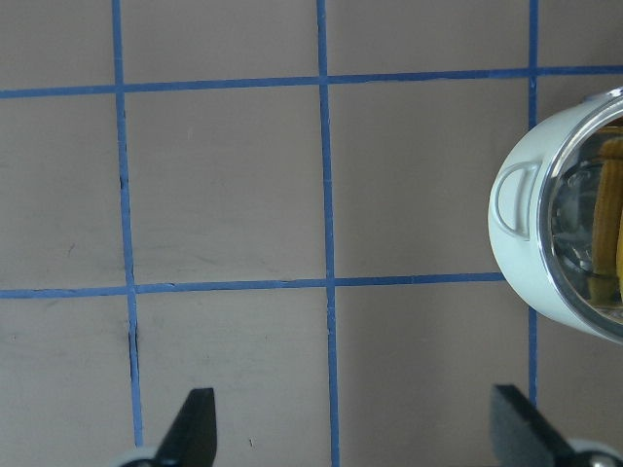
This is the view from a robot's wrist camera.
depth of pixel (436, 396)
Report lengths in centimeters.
approx. 54.4 cm

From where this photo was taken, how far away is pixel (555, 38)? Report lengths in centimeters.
approx. 52.0 cm

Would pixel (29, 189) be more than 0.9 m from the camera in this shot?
nope

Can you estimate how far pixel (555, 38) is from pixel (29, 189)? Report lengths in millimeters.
approx. 645 mm

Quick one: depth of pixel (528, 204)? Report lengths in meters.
approx. 0.410 m

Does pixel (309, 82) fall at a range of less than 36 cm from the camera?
nope

